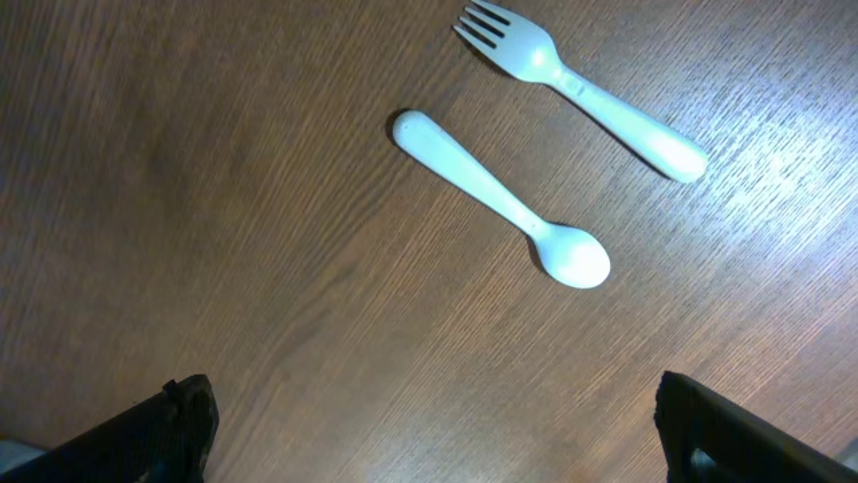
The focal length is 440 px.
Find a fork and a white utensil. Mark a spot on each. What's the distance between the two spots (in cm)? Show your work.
Fork: at (516, 44), depth: about 21.7 cm
White utensil: at (573, 255), depth: about 25.9 cm
Difference in the image plane: about 11.5 cm
Depth difference = 25.9 - 21.7 = 4.2 cm
Distance = sqrt(difference in the image plane^2 + depth difference^2) = sqrt(11.5^2 + 4.2^2) = 12.2 cm
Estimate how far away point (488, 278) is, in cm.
27.4
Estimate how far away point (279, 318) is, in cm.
28.5
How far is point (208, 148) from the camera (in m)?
0.247
